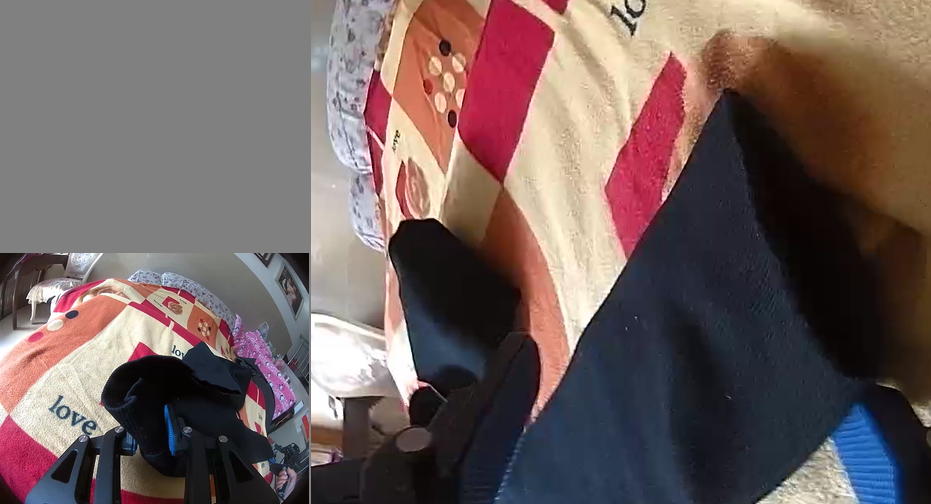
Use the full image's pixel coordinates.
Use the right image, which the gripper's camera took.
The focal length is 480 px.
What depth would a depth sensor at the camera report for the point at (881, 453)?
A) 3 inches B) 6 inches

A) 3 inches

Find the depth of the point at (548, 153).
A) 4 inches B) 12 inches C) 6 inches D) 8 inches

B) 12 inches

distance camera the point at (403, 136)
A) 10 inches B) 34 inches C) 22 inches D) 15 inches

B) 34 inches

